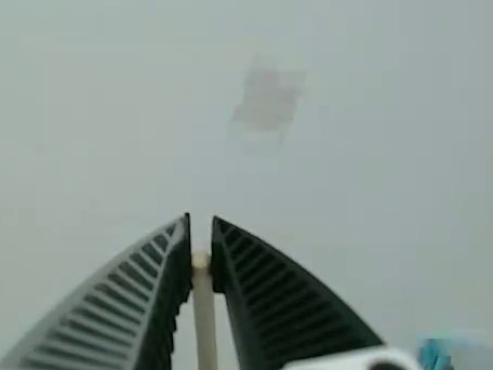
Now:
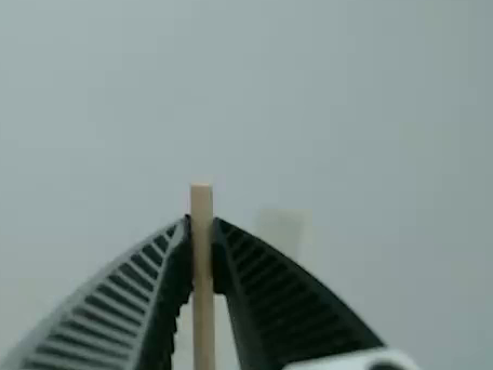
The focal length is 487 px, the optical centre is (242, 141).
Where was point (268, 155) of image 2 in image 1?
[241, 52]
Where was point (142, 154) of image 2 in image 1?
[80, 23]
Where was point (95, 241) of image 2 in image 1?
[10, 123]
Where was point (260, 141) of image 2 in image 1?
[234, 33]
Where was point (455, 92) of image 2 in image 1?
[478, 16]
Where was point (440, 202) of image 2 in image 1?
[420, 138]
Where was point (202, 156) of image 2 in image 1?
[159, 39]
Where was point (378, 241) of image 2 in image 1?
[343, 169]
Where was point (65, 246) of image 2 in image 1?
out of view
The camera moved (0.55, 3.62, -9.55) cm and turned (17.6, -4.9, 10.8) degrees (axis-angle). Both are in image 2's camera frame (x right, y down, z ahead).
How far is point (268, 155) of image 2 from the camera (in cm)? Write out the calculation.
Same point in image 1: (241, 52)
Lens distortion: small
With the camera's turn undone = (241, 52) rotated by (-17.6, 4.9, -10.8) degrees = (280, 200)
Parallax in y = 200 - 155 = 45 px
Pixels from centre = 200 - 141 = 59 px
Depth = (focal length * move down - pixels from centre * move ahead) / parallax = (487 * 3.62 - 59 * (-9.55)) / 45 = (1762.94 - (-563.45)) / 45 = 2326.39 / 45 = 51.7 cm
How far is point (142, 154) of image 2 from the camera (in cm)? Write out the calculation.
Same point in image 1: (80, 23)
Lens distortion: small
With the camera's turn undone = (80, 23) rotated by (-17.6, 4.9, -10.8) degrees = (123, 202)
Parallax in y = 202 - 154 = 48 px
Pixels from centre = 202 - 141 = 61 px
Depth = (focal length * move down - pixels from centre * move ahead) / parallax = (487 * 3.62 - 61 * (-9.55)) / 48 = (1762.94 - (-582.55)) / 48 = 2345.49 / 48 = 48.9 cm
